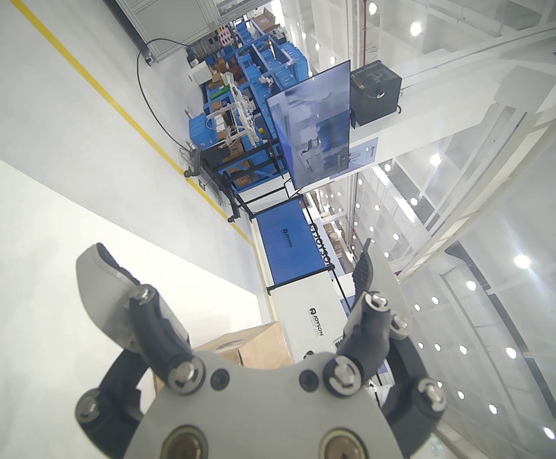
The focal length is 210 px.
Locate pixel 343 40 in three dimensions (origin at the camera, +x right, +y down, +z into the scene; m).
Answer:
(1.706, -4.223, 4.287)

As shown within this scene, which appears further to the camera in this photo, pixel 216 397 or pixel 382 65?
pixel 382 65

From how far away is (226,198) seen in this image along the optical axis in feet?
10.298

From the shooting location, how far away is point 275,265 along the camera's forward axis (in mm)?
3592

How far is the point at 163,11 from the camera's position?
1.905 metres

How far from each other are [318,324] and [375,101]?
11.141 ft

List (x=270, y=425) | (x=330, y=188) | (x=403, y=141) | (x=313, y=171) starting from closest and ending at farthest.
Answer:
(x=270, y=425) < (x=313, y=171) < (x=403, y=141) < (x=330, y=188)

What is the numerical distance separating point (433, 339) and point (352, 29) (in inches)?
319.52

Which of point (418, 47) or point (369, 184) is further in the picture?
point (369, 184)

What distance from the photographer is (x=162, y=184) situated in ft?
5.619

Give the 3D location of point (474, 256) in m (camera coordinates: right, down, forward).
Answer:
(4.449, 0.485, 4.148)

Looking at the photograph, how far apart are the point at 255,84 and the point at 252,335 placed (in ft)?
14.295

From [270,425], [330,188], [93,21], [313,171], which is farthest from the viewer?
[330,188]

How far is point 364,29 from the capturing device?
13.026ft

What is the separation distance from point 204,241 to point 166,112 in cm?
154.0

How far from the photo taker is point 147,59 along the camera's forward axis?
2224mm

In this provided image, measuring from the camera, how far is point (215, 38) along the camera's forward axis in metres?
4.266

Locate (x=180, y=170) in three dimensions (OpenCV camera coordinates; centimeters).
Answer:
(-86.8, -64.7, 211.5)

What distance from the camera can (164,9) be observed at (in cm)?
189.3

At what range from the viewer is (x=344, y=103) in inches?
79.65

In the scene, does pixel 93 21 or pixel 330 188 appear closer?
pixel 93 21

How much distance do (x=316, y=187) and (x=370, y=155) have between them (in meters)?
1.073

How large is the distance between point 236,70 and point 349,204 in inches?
167.93
